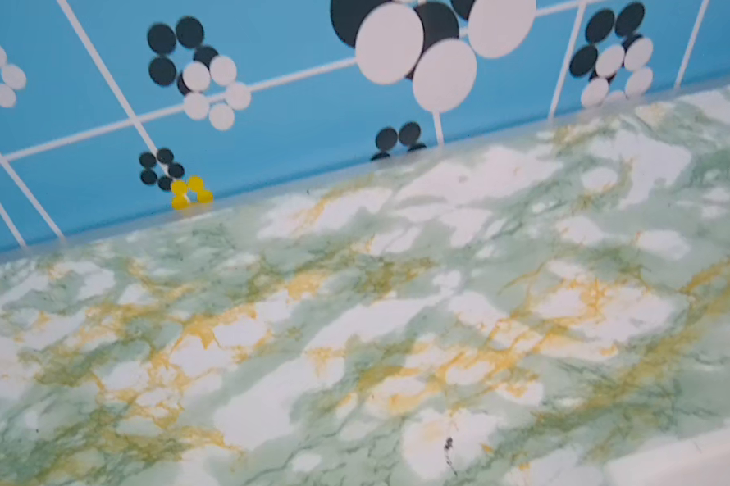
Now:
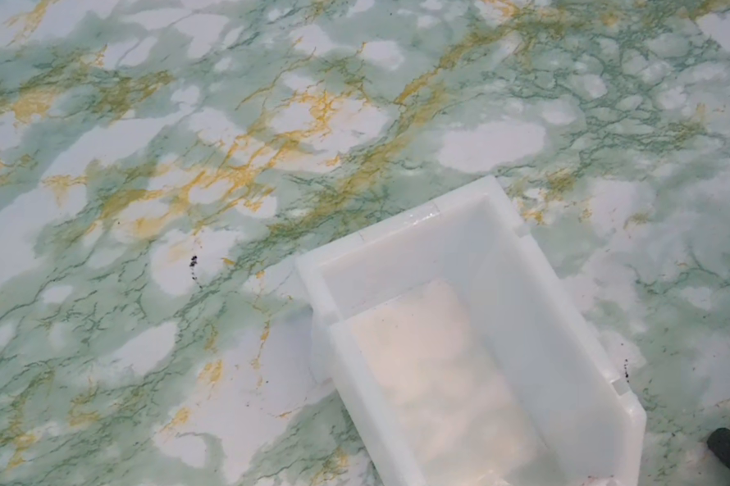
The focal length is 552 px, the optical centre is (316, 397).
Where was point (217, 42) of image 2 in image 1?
[480, 232]
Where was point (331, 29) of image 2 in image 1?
[601, 220]
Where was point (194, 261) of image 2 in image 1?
[449, 443]
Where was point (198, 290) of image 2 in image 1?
[452, 476]
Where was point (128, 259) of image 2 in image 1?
[379, 434]
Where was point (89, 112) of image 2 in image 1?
[354, 292]
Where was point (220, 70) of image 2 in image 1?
[482, 256]
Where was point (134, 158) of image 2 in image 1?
[393, 335]
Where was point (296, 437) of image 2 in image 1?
out of view
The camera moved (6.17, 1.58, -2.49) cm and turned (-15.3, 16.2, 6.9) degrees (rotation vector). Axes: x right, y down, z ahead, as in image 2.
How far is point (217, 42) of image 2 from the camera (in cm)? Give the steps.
Same point in image 1: (480, 232)
Lens distortion: small, but non-square pixels can throw off triangulation
Depth by eye ≈ 41.1 cm
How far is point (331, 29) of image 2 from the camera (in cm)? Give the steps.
Same point in image 1: (601, 220)
Lens distortion: small, but non-square pixels can throw off triangulation
Depth by eye ≈ 42.3 cm
